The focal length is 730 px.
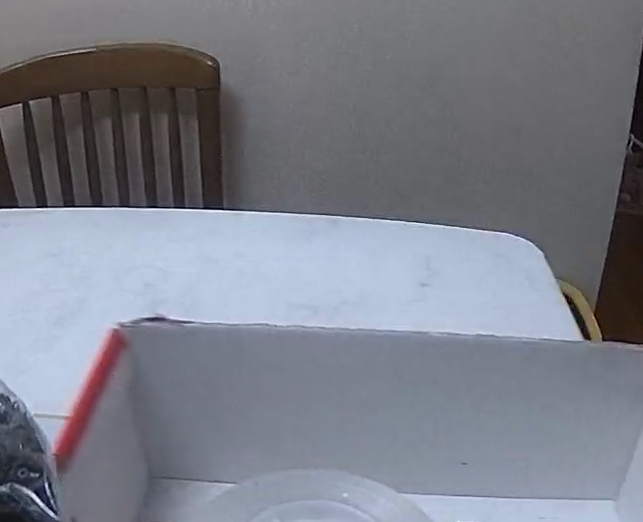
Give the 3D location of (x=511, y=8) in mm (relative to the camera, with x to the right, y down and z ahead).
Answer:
(308, -425, 1144)

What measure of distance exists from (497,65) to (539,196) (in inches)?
10.24

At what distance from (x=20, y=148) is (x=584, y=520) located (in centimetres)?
116.9

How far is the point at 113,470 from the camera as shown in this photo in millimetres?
324

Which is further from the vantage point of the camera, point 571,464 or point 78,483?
point 571,464

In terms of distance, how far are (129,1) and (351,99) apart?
1.356 feet

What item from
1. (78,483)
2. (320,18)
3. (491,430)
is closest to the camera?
(78,483)

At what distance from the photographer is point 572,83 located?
1198 mm

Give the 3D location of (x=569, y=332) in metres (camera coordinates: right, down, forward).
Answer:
(0.180, 0.048, 0.513)

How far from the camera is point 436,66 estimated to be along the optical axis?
120.6 centimetres

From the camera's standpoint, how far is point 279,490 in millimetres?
135

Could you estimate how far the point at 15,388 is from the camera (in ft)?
1.501

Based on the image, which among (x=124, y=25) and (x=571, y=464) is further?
(x=124, y=25)

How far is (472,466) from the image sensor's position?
36.0cm

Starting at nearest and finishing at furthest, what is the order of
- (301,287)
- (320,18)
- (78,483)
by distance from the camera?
(78,483) < (301,287) < (320,18)

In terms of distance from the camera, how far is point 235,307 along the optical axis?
0.537 m

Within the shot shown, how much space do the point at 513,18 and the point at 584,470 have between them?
968 millimetres

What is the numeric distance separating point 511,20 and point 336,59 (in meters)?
0.298

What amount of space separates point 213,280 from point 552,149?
0.875m

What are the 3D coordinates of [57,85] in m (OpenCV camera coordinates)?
(-0.434, -0.305, 1.158)

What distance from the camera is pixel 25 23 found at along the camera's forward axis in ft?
3.925

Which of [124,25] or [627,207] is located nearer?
[124,25]

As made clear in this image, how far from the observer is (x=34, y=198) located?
1.270m
